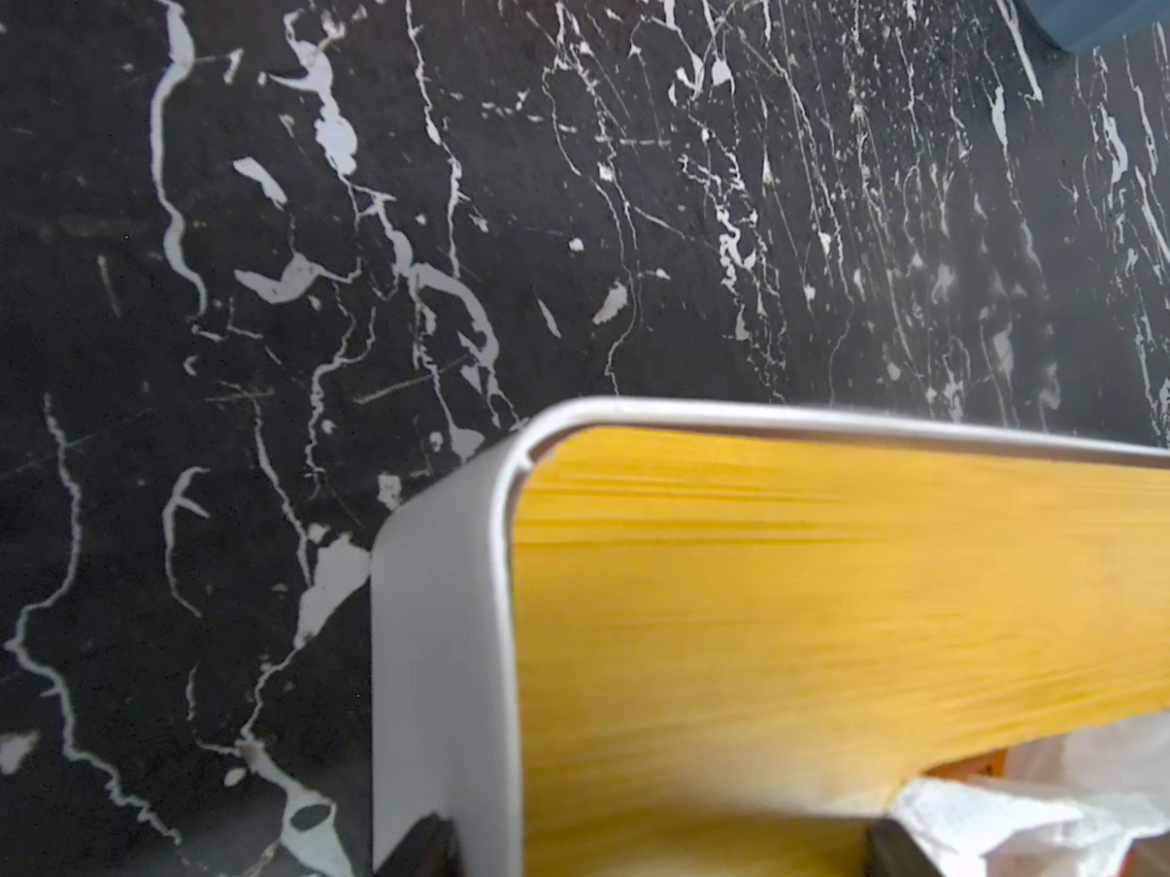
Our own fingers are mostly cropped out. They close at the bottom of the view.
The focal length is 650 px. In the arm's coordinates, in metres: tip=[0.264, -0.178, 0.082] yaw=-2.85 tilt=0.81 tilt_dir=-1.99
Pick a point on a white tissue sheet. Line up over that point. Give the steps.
White tissue sheet: pixel (1029, 834)
Going straight down, the gripper lands at: (663, 852)
Offset right in the picture ≈ 0.056 m
Offset up in the picture ≈ -0.002 m
Picture right, in the arm's axes = (cos(yaw), sin(yaw)) = (cos(-2.85), sin(-2.85)) = (-0.958, -0.287)
Picture up, in the arm's axes = (-sin(yaw), cos(yaw)) = (0.287, -0.958)
Move = offset right × picture right + offset up × picture up = 0.056 × (-0.958, -0.287) + (-0.002) × (0.287, -0.958) = (-0.054, -0.014) m
Goal = tip + move = (0.264, -0.178) + (-0.054, -0.014) = (0.210, -0.192) m
Length of the move = √((-0.054)² + (-0.014)²) = 0.056 m
Lined up before moving (within 0.02 m)? 0.056 ≥ 0.02, so no
